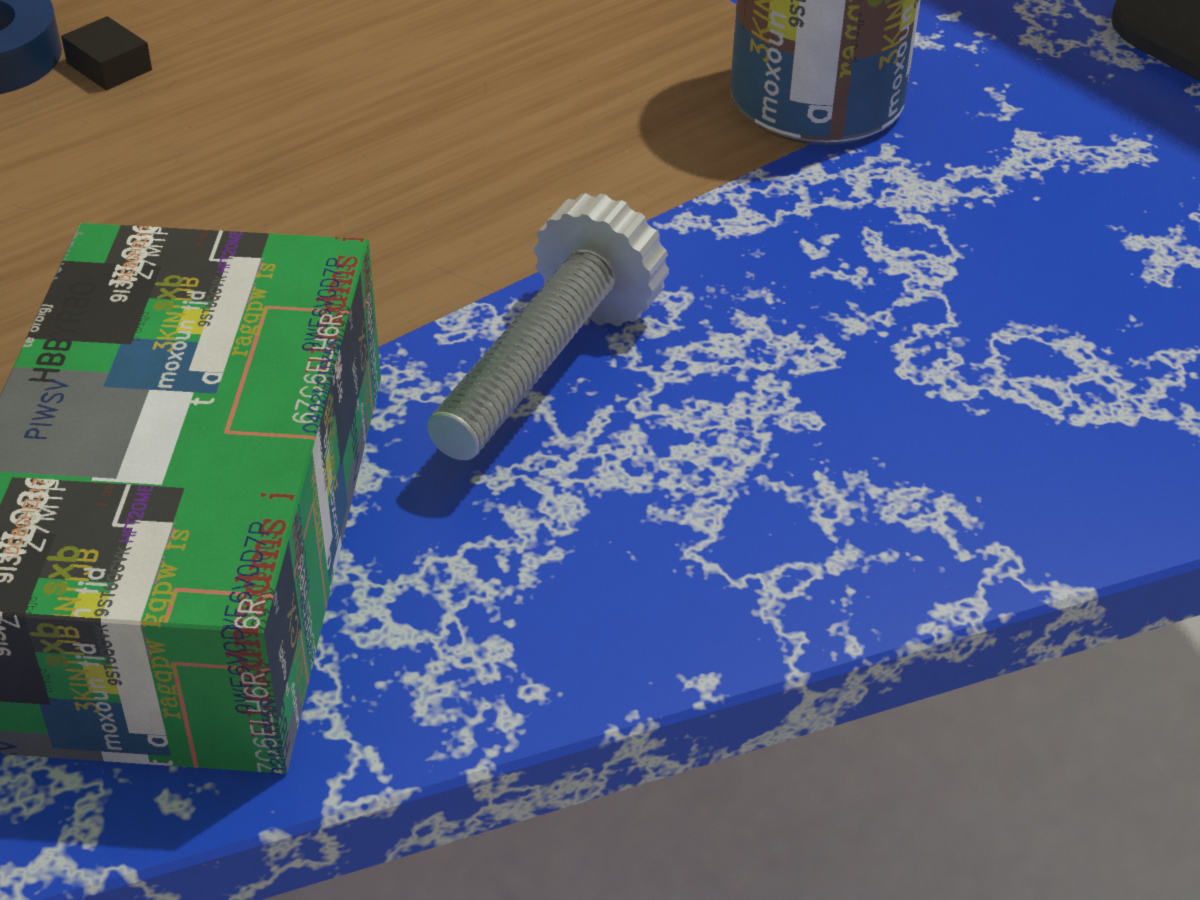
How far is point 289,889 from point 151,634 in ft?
0.31

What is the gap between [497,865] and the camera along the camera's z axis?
1.27 metres

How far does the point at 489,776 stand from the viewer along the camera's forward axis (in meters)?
0.54

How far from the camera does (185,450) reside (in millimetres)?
539

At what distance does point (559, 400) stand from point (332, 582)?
113 millimetres

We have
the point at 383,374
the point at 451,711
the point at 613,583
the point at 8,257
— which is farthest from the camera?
the point at 8,257

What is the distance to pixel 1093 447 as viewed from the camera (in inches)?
25.12

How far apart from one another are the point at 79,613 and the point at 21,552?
0.098 ft

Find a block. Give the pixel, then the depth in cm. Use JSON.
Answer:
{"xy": [106, 53], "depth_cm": 78.4}

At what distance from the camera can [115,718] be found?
0.52 m

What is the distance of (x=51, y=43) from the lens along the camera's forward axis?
79.5cm

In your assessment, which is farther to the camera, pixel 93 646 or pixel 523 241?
pixel 523 241

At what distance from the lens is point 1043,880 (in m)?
1.27

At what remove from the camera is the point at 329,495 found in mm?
572

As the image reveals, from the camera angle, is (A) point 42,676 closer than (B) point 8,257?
Yes

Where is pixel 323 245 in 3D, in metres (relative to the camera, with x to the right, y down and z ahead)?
(-0.091, -0.067, 0.610)

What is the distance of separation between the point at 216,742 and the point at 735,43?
385 millimetres

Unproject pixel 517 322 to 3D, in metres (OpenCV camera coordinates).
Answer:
(-0.028, -0.043, 0.632)
